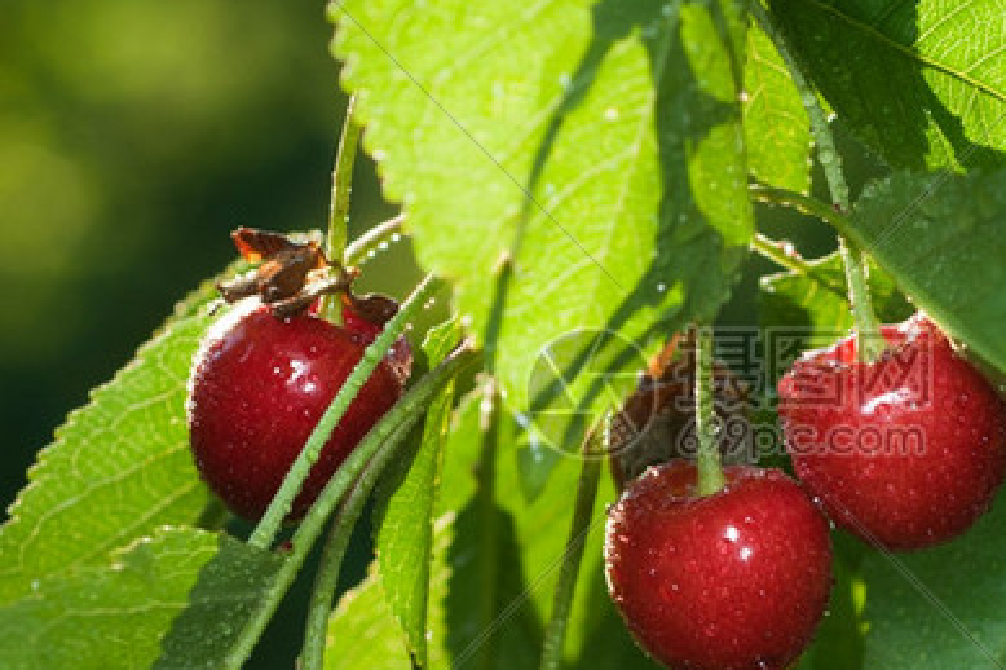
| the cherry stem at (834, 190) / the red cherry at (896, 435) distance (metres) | 0.022 |
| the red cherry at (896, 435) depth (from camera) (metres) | 0.223 |
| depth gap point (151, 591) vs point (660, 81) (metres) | 0.042 |
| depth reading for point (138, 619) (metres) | 0.233 |
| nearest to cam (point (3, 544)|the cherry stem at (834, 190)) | cherry stem at (834, 190) |
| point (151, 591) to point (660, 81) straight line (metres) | 0.075 |
